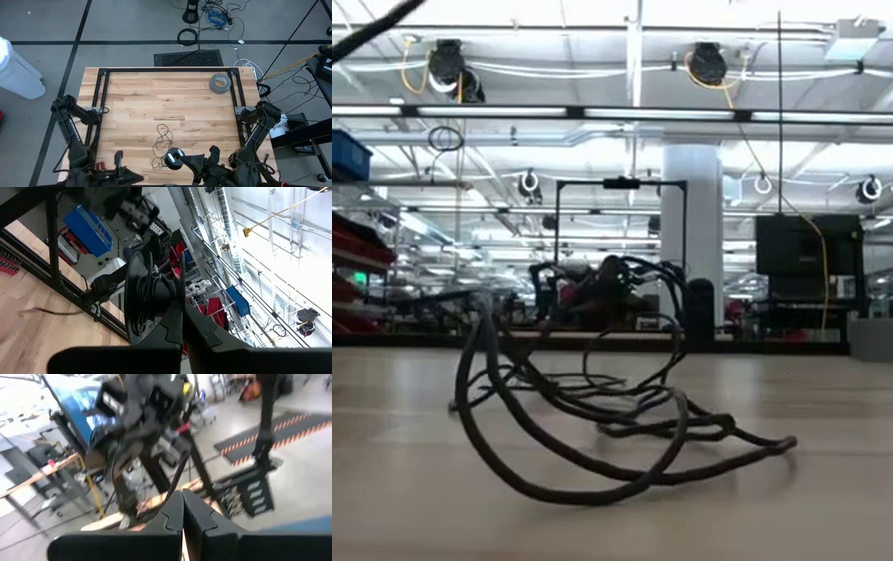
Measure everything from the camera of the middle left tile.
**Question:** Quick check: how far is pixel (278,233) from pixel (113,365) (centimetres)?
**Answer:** roughly 400.9 centimetres

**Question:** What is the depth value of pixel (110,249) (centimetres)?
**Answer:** roughly 200.1 centimetres

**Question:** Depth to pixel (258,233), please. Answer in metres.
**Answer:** roughly 3.804 metres

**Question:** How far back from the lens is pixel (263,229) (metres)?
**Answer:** roughly 3.551 metres

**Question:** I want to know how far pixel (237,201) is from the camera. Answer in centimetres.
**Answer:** roughly 396.6 centimetres

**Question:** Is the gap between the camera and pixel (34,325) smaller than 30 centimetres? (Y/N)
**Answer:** N

